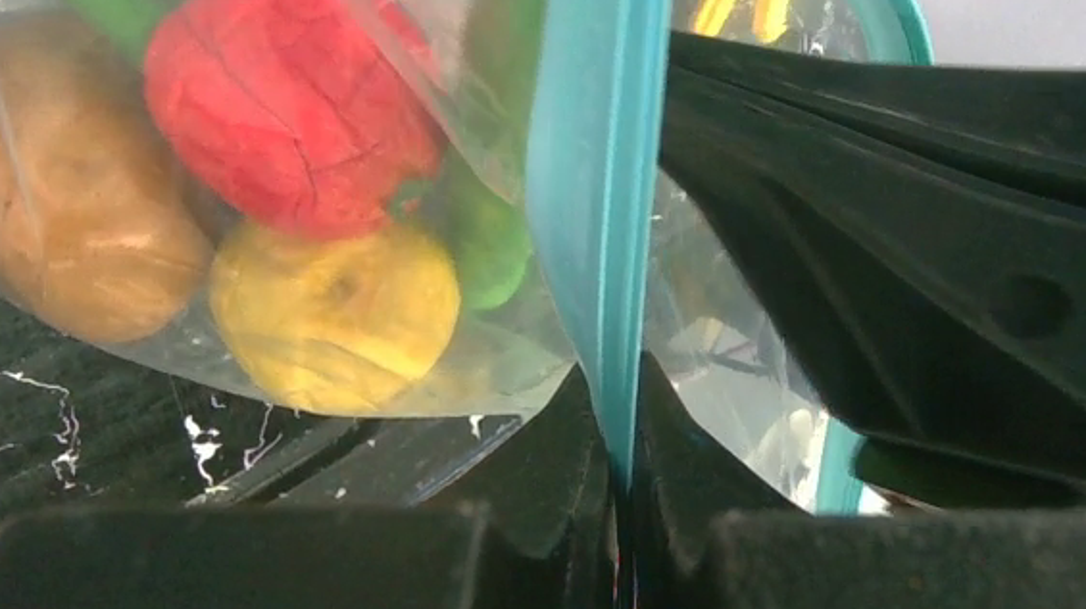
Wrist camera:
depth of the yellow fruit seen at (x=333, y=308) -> ~0.231 metres.
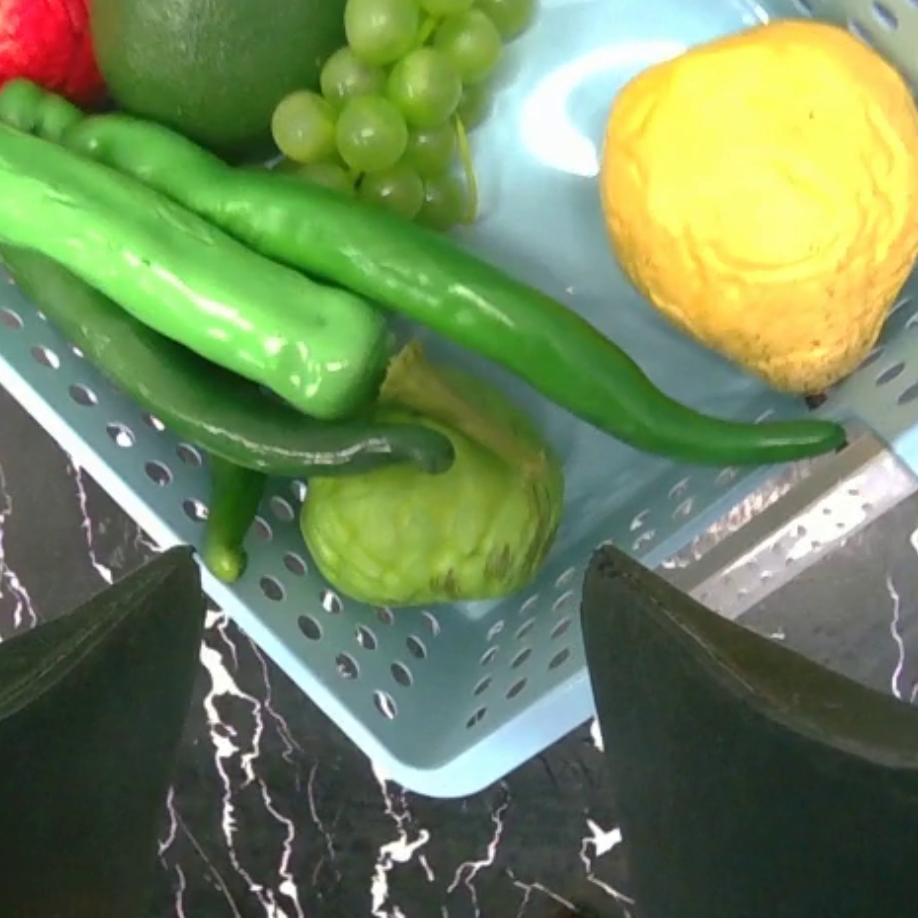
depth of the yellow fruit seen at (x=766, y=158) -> ~0.177 metres.
